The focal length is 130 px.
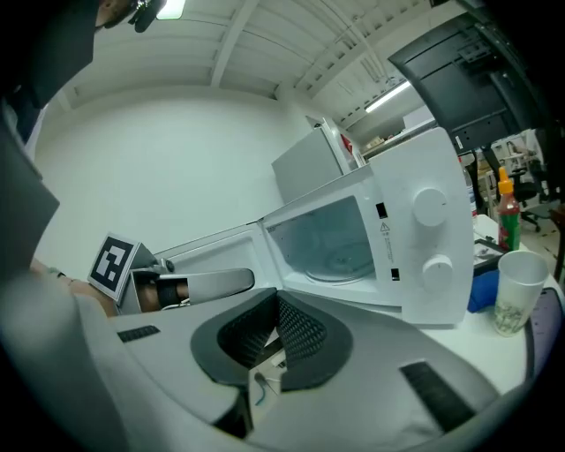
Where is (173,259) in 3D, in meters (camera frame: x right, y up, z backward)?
(-0.263, -0.087, -0.270)

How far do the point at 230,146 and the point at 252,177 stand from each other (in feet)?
1.16

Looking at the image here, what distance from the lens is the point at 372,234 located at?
0.604 feet

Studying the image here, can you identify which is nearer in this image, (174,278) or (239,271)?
(174,278)

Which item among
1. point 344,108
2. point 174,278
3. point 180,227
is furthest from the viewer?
point 344,108

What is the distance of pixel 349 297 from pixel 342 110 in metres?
3.49

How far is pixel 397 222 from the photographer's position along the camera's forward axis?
0.13m

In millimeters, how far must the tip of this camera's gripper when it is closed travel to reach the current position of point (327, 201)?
181

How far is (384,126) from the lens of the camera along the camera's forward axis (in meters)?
2.14

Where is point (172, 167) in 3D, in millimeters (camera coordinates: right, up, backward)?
(-763, 403, -747)

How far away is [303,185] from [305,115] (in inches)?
49.17

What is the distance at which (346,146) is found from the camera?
0.80 meters

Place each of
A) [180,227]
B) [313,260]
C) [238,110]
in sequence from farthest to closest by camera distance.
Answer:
[238,110] → [180,227] → [313,260]

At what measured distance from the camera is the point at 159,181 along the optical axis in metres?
0.69

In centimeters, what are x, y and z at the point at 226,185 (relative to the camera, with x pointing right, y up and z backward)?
(-40.6, 28.8, -93.4)

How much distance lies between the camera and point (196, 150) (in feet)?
2.83

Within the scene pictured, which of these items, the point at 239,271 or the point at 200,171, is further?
the point at 200,171

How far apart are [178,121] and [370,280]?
5.191ft

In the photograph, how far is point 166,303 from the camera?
97mm

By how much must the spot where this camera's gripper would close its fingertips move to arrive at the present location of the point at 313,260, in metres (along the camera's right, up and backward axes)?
(0.130, -0.084, -0.376)

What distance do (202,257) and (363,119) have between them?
3.89m

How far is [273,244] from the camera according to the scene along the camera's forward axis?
420 millimetres

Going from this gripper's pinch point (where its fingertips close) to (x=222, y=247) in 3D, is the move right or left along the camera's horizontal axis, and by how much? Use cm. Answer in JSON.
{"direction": "left", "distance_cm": 15.3}

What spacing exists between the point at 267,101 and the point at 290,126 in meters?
0.54

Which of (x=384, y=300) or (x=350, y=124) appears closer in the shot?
(x=384, y=300)

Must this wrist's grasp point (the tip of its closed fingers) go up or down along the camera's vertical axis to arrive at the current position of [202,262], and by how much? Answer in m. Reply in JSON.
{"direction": "down", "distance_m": 0.048}

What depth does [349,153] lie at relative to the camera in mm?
802
